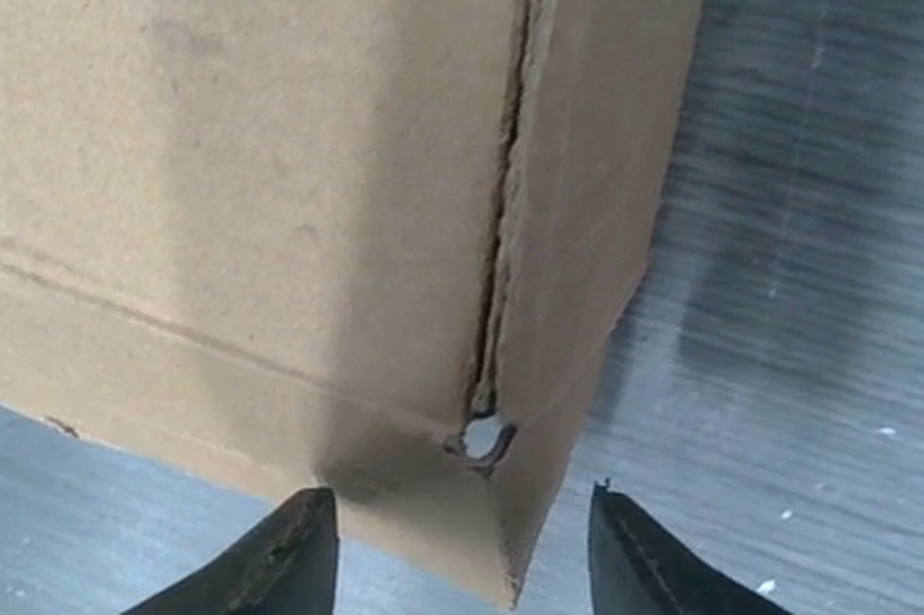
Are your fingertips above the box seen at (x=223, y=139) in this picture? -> No.
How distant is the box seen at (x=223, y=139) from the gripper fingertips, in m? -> 0.07 meters.
